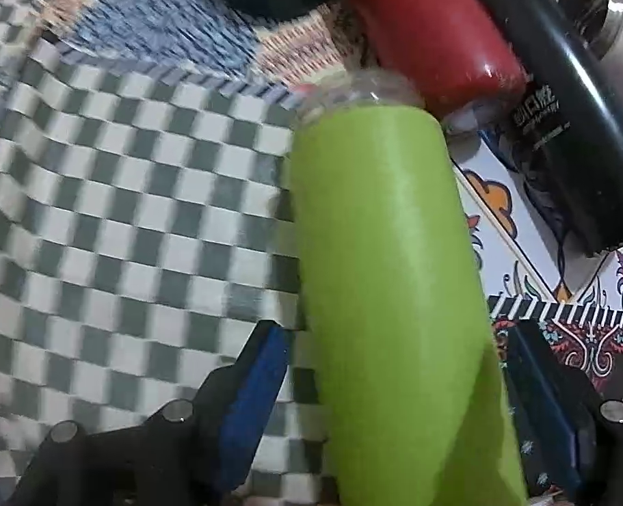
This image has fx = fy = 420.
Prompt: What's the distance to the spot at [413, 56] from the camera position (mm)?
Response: Estimated at 163 mm.

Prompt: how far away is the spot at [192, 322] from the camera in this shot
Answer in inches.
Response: 6.4 in from the camera.

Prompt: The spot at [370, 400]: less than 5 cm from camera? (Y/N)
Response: N

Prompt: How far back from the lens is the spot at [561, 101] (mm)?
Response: Looks like 167 mm.

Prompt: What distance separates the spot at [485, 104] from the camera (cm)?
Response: The spot at [485, 104] sits about 16.3 cm away.

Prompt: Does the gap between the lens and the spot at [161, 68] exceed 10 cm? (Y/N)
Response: Y

